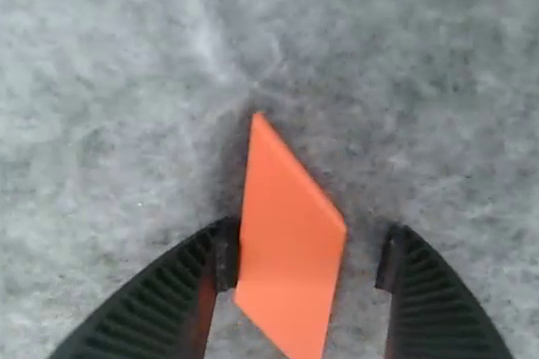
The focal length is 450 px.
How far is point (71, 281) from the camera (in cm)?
12.1
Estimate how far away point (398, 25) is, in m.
0.10
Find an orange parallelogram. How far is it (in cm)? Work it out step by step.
Location: (294, 229)
Opposite edges: (241, 242), (342, 253)
Apparent size = sqrt((342 - 241)^2 + (253 - 242)^2) = 102 px
Physical size ≈ 2.5 cm
Distance from the camera = focal length * physical size / apparent size = 450 * 2.5 / 102 = 11.0 cm
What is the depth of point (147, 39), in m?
0.10
